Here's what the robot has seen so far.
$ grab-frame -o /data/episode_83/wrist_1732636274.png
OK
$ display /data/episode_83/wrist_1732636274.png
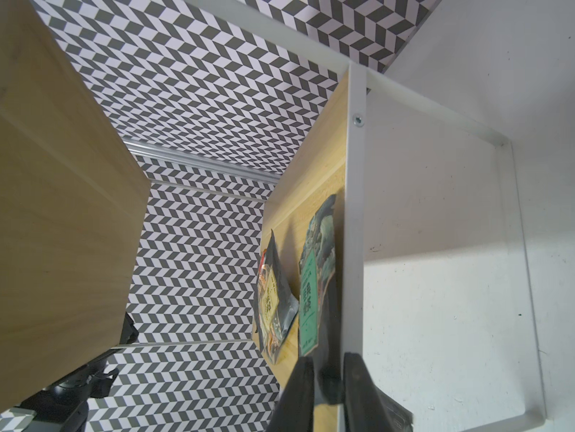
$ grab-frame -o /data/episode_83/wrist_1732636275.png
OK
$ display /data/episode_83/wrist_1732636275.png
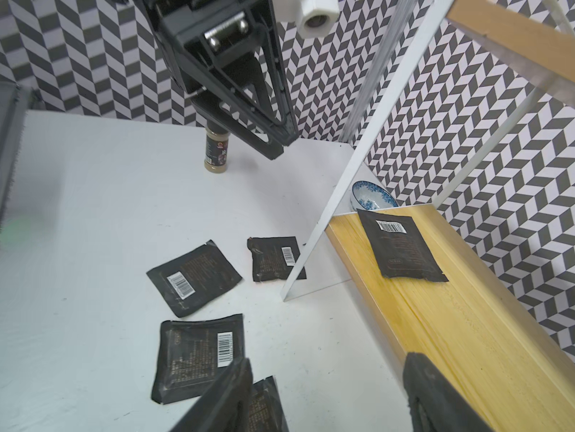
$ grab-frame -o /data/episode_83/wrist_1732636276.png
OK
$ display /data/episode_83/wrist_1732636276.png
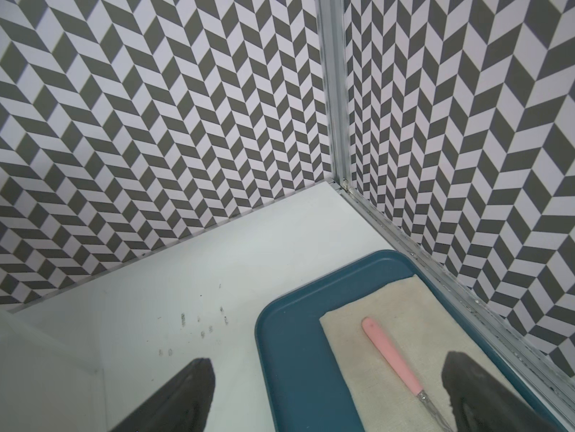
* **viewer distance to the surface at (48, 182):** 15 in.
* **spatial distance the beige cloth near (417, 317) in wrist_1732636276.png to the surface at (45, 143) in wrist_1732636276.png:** 21 in.
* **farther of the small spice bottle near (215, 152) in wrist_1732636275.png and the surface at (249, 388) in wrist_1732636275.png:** The small spice bottle near (215, 152) in wrist_1732636275.png.
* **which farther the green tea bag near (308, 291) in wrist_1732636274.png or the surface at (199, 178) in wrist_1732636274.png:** The surface at (199, 178) in wrist_1732636274.png.
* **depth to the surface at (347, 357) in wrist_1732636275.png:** 13 in.
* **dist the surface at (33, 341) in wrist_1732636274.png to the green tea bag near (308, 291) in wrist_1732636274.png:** 8 in.
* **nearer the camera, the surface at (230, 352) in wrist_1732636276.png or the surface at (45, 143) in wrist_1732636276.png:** The surface at (230, 352) in wrist_1732636276.png.
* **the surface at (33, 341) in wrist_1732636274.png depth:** 7 in.
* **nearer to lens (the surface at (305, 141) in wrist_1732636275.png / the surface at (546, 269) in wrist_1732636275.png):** The surface at (546, 269) in wrist_1732636275.png.
